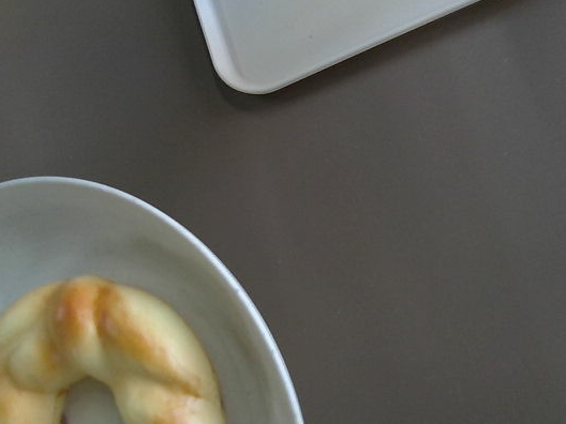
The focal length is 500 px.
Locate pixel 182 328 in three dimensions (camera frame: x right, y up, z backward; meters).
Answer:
(-0.036, -0.042, -0.176)

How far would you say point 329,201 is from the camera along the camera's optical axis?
1.040 ft

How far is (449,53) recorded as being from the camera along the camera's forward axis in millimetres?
303

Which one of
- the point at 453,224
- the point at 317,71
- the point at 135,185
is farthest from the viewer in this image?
the point at 135,185

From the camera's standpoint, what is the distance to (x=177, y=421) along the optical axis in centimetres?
16.1

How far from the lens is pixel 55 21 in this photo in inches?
15.39

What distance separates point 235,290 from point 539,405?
0.20 meters

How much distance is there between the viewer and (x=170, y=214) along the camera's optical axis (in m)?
0.35

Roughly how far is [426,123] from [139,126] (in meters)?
0.20

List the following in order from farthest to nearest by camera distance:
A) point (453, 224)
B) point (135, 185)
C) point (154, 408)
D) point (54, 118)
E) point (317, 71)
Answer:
point (54, 118)
point (135, 185)
point (317, 71)
point (453, 224)
point (154, 408)

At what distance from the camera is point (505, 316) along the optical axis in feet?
0.93

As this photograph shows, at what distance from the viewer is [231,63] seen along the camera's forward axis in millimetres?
341

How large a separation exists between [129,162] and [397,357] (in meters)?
0.23

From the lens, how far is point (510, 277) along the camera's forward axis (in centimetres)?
28.4

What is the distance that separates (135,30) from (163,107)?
0.07 metres

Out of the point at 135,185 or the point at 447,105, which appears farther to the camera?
the point at 135,185

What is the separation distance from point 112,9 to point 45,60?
7.0 cm

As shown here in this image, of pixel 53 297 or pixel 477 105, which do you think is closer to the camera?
pixel 53 297

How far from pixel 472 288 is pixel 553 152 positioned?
89 mm

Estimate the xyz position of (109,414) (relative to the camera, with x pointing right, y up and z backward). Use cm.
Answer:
(-6.6, -7.7, -18.5)

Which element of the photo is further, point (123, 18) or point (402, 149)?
point (123, 18)

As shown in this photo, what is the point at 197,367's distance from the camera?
0.17 m

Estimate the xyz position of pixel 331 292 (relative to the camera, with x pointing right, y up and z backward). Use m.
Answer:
(0.031, -0.051, -0.312)
